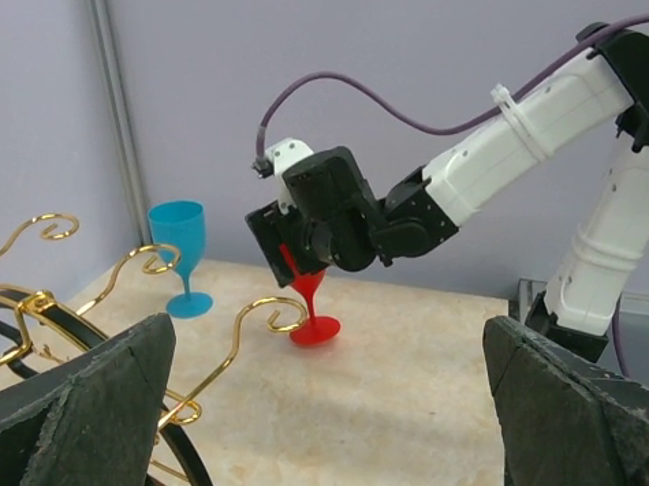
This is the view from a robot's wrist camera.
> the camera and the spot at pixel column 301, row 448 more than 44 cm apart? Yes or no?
Yes.
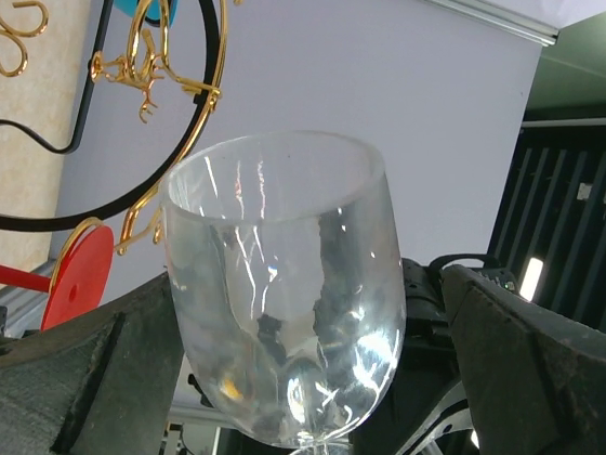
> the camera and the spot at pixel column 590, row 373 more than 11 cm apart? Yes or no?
No.
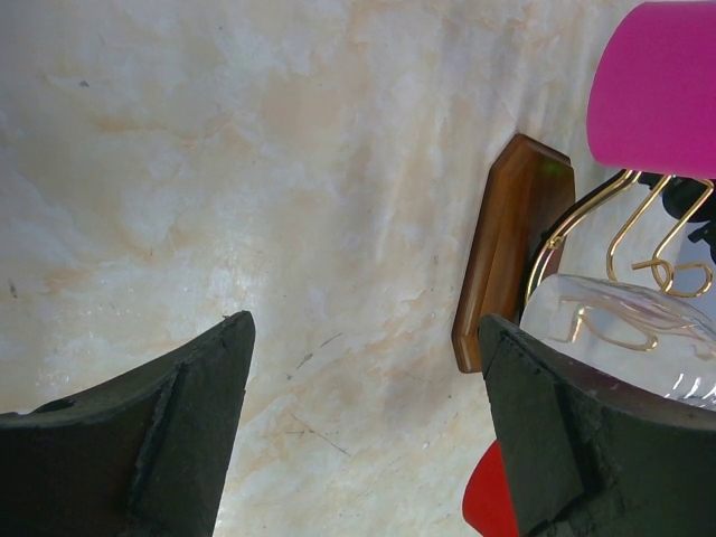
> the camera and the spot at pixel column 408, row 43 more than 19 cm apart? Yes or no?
Yes.
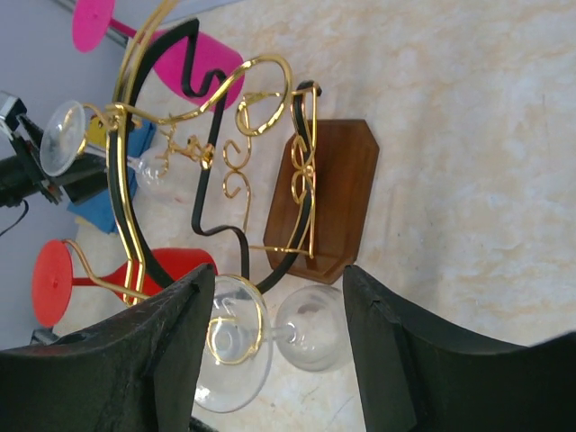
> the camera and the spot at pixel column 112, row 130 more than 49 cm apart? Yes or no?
No.
